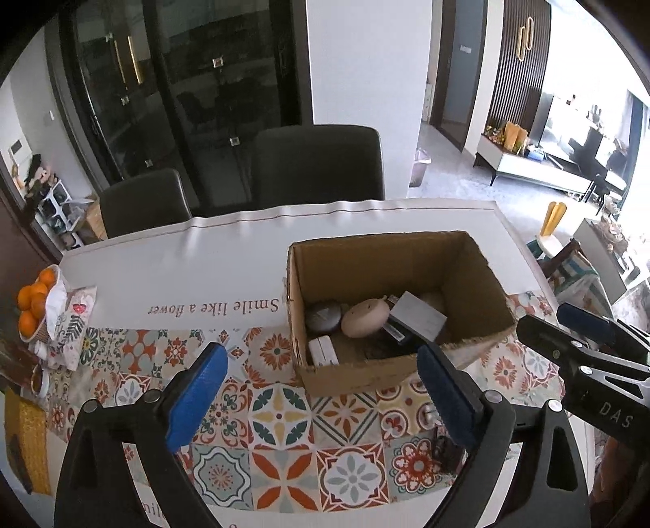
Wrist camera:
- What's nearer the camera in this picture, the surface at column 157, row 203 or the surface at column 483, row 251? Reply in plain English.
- Pretty sure it's the surface at column 483, row 251.
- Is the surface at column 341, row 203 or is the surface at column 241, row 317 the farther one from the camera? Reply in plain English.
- The surface at column 341, row 203 sits farther back.
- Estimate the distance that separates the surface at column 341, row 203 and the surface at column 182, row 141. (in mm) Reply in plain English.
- About 1213 mm.
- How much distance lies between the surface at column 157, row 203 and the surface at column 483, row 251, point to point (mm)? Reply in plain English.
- Just about 797 mm.
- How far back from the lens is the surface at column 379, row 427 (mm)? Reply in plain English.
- The surface at column 379, row 427 sits about 279 mm away.
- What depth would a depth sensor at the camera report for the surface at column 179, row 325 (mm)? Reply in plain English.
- It's roughly 376 mm from the lens.
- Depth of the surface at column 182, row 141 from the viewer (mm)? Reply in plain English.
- 1131 mm or so.
